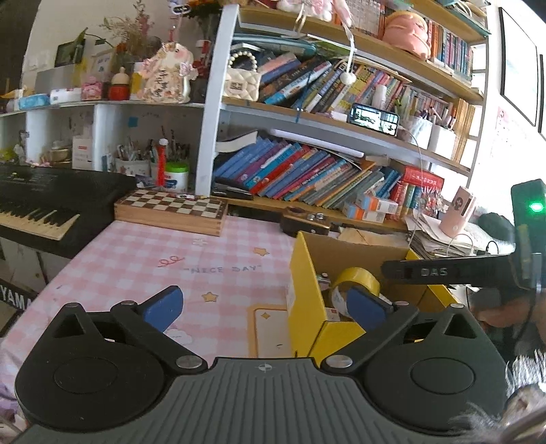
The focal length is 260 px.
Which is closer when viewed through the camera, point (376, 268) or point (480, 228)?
point (376, 268)

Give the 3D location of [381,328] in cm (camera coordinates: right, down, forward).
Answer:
(3.9, 3.4, 7.4)

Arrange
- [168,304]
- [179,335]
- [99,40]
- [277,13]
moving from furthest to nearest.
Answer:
[99,40]
[277,13]
[179,335]
[168,304]

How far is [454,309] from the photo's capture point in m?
0.075

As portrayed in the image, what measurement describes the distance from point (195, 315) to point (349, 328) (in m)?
0.234

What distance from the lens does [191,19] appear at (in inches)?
26.54

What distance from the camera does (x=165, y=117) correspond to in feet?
2.921

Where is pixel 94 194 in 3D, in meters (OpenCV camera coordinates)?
(-0.484, -0.094, 0.609)

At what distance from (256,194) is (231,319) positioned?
1.689 feet

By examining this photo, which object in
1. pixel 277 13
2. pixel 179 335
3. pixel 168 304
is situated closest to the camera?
pixel 168 304

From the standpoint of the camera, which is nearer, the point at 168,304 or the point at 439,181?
the point at 168,304

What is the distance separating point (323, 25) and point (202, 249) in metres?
0.685

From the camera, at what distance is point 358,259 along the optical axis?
452 mm

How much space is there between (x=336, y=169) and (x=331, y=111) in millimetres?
196

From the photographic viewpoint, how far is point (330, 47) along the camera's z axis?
22.27 inches

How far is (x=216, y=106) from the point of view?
0.622 meters

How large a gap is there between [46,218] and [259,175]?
0.646 m

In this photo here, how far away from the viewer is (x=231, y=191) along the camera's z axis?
2.528 feet

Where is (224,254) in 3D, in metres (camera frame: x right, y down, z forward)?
(-0.085, 0.059, 0.551)

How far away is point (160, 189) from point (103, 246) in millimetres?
344

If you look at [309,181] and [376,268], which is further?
[309,181]

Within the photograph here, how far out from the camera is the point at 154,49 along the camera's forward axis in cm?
66.7

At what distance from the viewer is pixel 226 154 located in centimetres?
78.2
